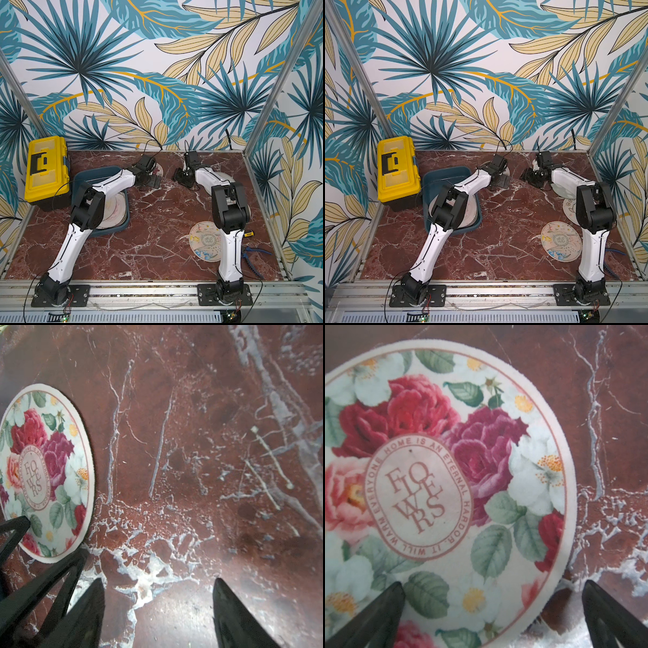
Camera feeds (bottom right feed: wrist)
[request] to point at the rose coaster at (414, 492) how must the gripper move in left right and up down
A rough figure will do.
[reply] 4 centimeters to the left, then 4 centimeters up
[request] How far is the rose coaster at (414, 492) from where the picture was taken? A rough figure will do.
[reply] 10 centimeters
